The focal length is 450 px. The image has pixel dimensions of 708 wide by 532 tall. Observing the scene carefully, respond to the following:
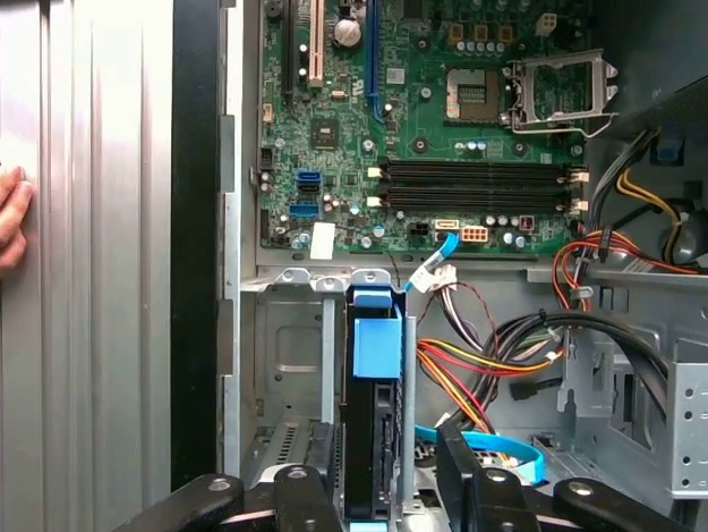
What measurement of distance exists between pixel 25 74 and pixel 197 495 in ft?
1.27

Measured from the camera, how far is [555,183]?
0.33 m

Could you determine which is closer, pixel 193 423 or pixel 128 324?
pixel 193 423

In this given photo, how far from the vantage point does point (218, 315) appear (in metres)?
0.18

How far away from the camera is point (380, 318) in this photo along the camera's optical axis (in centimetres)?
19.7

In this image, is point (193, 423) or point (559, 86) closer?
point (193, 423)

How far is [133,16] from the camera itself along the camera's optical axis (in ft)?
1.13

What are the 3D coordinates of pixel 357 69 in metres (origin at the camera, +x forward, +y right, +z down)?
(0.332, 0.002, -0.145)

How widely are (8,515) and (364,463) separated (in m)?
0.34

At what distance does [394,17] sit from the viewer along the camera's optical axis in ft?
1.09

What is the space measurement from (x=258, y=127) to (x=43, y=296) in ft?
0.71

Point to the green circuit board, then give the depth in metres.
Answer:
(443, 129), 0.333 metres

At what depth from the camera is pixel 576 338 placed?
0.30m

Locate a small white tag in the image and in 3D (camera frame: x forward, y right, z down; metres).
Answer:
(323, 239), at (0.276, -0.019, -0.016)

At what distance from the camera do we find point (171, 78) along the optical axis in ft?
0.58

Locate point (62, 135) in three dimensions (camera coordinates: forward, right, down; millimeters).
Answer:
(346, -228, -102)

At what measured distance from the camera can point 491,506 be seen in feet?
0.30

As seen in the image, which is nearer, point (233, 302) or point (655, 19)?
point (233, 302)

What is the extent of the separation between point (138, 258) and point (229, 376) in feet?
0.69
